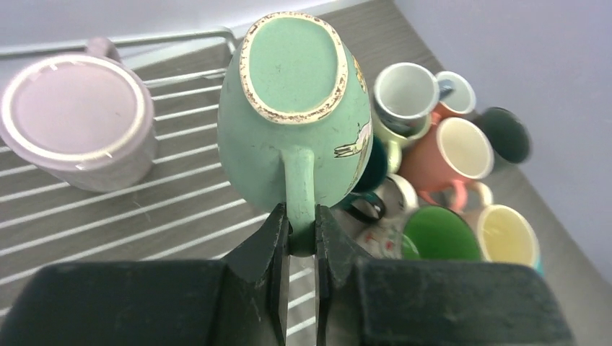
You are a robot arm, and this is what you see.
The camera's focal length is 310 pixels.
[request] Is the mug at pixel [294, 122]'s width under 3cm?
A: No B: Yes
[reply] A: No
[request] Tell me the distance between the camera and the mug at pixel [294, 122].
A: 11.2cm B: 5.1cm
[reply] A: 11.2cm
